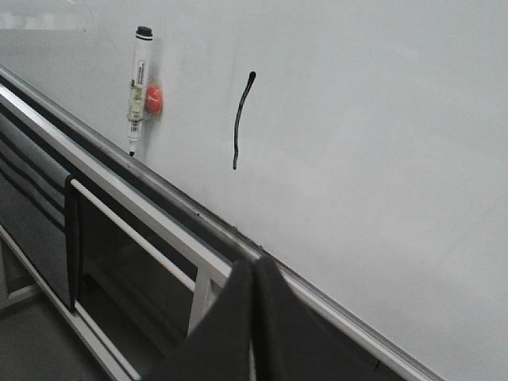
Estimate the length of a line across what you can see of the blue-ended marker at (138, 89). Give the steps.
Physical size ≈ 13.4 cm
Edge pixels: (132, 156), (145, 27)
Size in the image = √((145 - 132)² + (156 - 27)²) = 130 px
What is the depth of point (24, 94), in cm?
63.0
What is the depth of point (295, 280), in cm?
33.1
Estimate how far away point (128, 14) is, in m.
0.399
